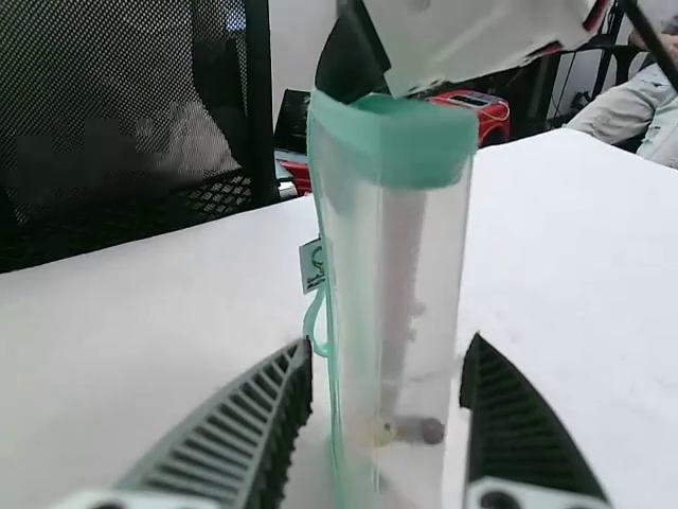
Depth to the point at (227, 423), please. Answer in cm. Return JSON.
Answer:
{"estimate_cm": 9.8}
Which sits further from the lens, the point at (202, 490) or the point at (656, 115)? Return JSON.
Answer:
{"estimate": "point at (656, 115)"}
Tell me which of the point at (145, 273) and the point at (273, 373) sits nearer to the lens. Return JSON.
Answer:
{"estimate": "point at (273, 373)"}
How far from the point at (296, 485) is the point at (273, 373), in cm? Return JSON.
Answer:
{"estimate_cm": 17.8}
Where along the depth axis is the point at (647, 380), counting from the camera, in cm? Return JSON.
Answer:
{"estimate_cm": 32.1}
